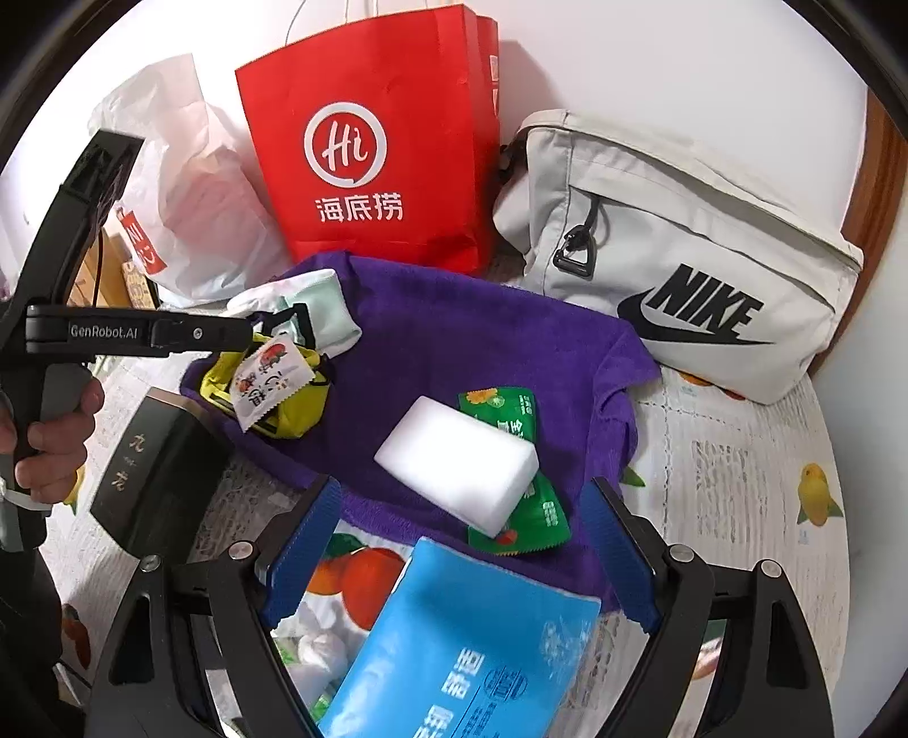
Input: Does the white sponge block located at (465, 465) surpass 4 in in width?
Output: No.
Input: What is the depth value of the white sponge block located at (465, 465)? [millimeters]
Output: Estimated at 177 mm.
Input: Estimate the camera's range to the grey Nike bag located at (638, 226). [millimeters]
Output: About 207 mm.
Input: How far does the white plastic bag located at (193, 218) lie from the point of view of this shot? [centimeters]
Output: 25.9 cm.
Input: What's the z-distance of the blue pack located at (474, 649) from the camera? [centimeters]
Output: The blue pack located at (474, 649) sits about 10.9 cm away.
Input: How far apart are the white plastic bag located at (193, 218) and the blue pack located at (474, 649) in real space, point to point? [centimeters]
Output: 43.2 cm or so.
